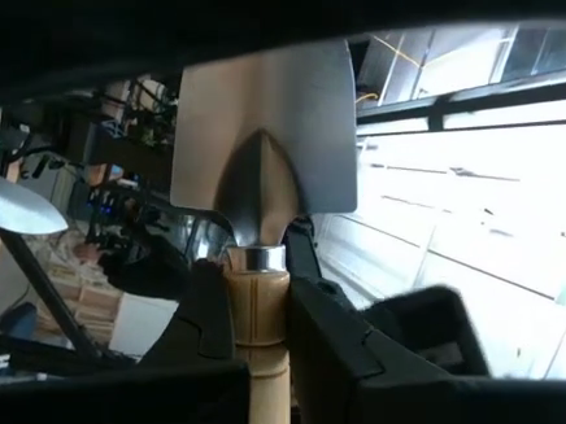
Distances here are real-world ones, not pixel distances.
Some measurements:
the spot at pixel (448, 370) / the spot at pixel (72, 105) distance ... 0.635 meters.
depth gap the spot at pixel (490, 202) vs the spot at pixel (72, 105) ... 2.239 meters.
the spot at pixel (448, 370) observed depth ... 0.190 meters.
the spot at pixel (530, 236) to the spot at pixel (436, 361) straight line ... 2.670 meters.
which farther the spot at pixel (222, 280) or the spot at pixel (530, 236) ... The spot at pixel (530, 236).
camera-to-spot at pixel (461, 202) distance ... 3.108 meters.
